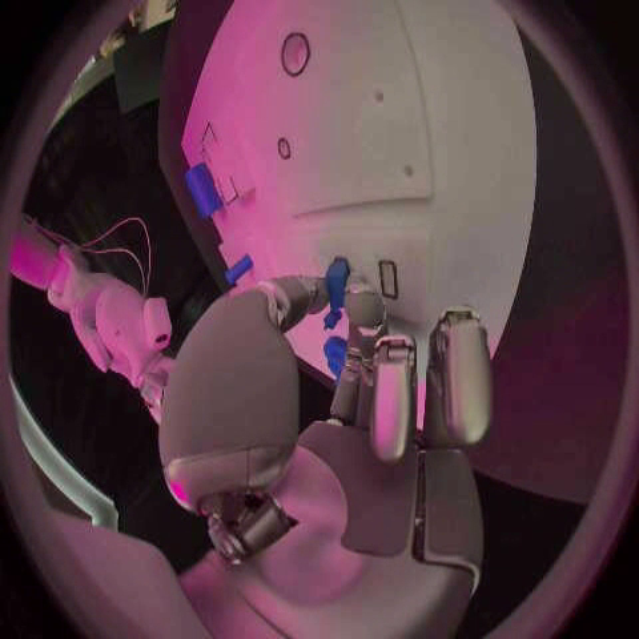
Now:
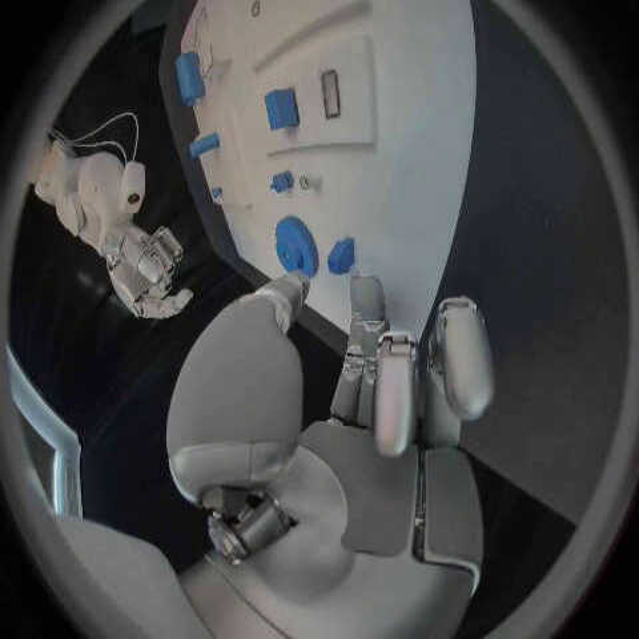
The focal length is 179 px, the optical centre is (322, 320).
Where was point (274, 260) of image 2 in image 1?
[317, 360]
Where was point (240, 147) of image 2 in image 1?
[275, 272]
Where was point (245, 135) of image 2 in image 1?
[282, 265]
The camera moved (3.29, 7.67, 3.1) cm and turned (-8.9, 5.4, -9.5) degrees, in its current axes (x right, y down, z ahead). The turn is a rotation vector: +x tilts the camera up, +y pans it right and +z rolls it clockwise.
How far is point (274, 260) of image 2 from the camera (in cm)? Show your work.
In image 1: (317, 360)
Lens distortion: too large to triangulate
Estimated depth ~ 26.6 cm
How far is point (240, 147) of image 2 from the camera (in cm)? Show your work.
In image 1: (275, 272)
Lens distortion: too large to triangulate
Estimated depth ~ 16.1 cm
